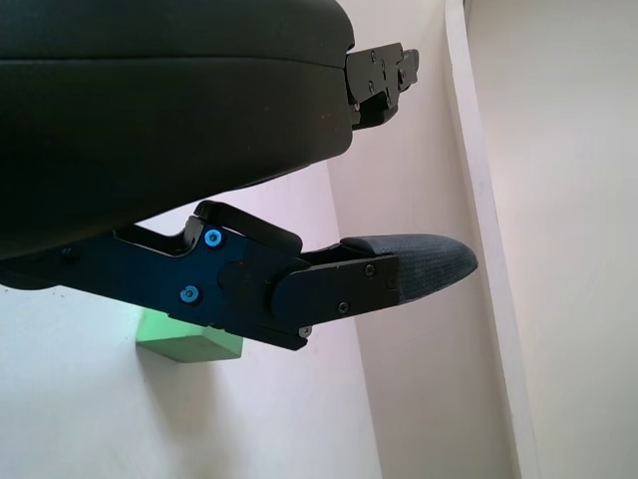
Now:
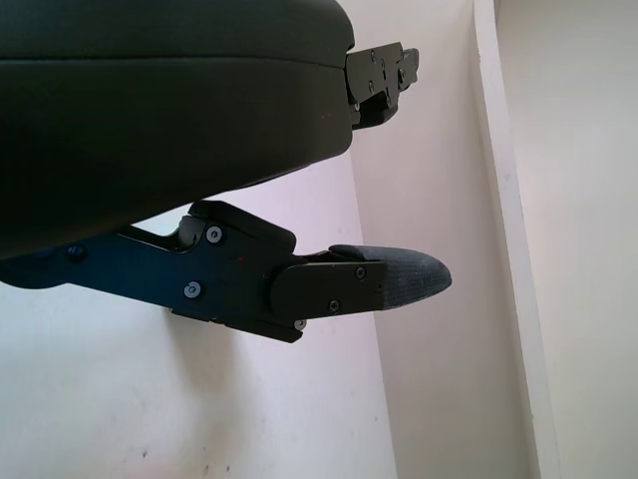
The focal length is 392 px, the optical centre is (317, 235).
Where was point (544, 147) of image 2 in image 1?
[518, 148]
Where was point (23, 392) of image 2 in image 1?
out of view
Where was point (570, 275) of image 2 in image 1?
[546, 274]
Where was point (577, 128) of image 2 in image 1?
[549, 129]
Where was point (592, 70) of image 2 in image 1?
[562, 71]
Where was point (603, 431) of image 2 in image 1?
[579, 421]
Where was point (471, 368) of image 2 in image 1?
[452, 372]
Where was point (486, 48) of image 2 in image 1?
[458, 57]
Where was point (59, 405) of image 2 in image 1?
out of view
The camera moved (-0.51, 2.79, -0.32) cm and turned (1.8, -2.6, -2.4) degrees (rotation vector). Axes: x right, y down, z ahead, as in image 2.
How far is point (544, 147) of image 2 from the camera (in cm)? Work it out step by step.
Match in image 1: (518, 148)
Lens distortion: small
With the camera's turn undone = (518, 148) rotated by (-1.8, 2.6, 2.4) degrees = (543, 168)
Shift in y = 168 − 147 = 21 px
Pixels from centre = 168 − 235 = -67 px
Depth = (focal length × move down − pixels from centre × move ahead) ÷ shift = (392 × 2.79 − (-67) × (-0.32)) ÷ 21 = (1093.68 − 21.44) ÷ 21 = 1072.24 ÷ 21 = 51.1 cm
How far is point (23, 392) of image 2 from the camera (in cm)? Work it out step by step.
Match in image 1: out of view, so can't triangulate
Estimated depth ≈ 14.4 cm
